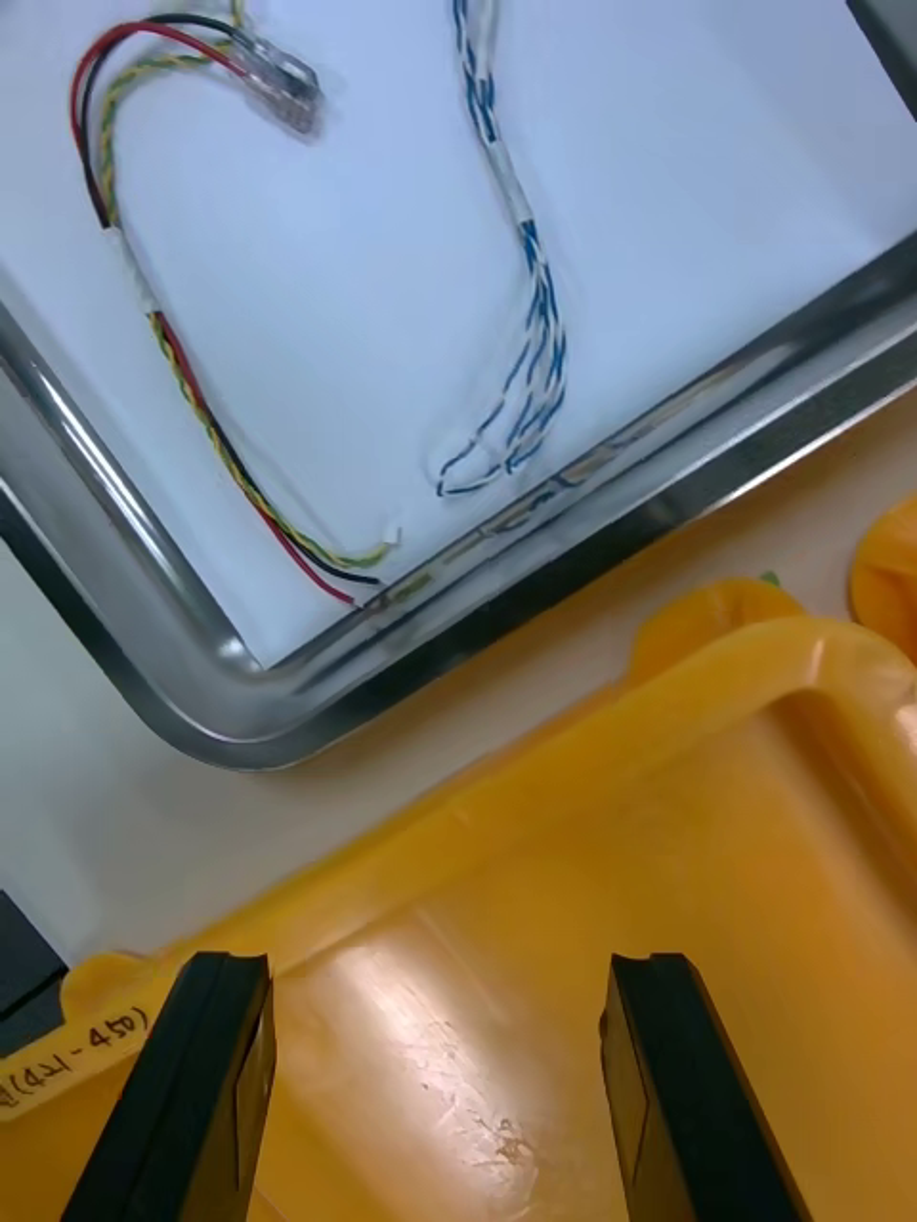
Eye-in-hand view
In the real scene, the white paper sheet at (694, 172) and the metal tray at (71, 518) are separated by 0.18 m, point to point.
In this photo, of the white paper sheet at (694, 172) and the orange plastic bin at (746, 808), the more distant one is the orange plastic bin.
